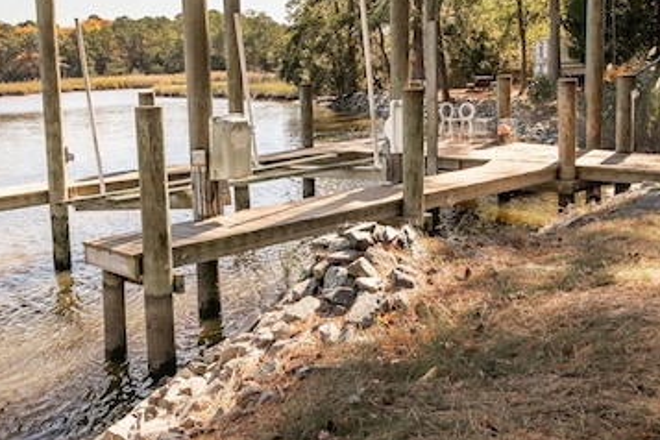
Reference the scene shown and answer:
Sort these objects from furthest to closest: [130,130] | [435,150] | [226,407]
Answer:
1. [130,130]
2. [435,150]
3. [226,407]

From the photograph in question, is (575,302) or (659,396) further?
(575,302)

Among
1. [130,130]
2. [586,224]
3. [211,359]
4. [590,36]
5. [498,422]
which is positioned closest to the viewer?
[498,422]

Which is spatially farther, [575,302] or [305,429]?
[575,302]

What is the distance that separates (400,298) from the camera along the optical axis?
5.42 meters

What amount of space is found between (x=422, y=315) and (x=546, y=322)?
0.83 meters

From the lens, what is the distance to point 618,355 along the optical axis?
4.05 m

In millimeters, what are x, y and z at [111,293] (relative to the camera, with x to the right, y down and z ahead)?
(-1960, 654, 6594)

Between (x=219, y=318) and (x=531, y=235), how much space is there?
3354mm

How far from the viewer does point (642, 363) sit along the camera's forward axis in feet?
12.8

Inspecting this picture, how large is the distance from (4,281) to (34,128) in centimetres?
2527

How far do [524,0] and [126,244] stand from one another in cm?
2306

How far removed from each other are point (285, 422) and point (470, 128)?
36.0ft

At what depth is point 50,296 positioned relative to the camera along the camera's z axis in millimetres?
8892

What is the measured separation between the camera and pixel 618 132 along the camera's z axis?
459 inches

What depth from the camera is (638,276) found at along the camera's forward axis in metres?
5.41

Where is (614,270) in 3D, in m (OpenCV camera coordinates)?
(2.04, 0.36, 5.63)

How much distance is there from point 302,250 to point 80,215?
185 inches

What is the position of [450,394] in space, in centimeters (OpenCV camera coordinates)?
(58, 86, 382)

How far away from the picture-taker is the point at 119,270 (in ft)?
20.6

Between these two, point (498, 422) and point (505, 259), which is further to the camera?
point (505, 259)

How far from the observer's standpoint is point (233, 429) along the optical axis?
388cm

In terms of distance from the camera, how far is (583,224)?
7.97 meters
